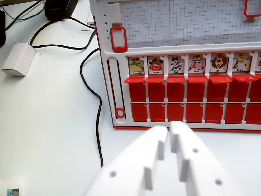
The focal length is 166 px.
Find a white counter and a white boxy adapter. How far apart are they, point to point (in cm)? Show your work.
White counter: at (47, 130), depth ≈ 33.2 cm
White boxy adapter: at (17, 59), depth ≈ 39.7 cm
Gap across the image ≈ 19.7 cm
Depth gap = 39.7 - 33.2 = 6.5 cm
Distance = √(gap across the image² + depth gap²) = √(19.7² + 6.5²) = 20.7 cm
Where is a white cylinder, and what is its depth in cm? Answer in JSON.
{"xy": [5, 194], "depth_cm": 25.6}
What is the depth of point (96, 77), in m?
0.376
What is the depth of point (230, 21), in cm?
22.1
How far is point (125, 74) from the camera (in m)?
0.269
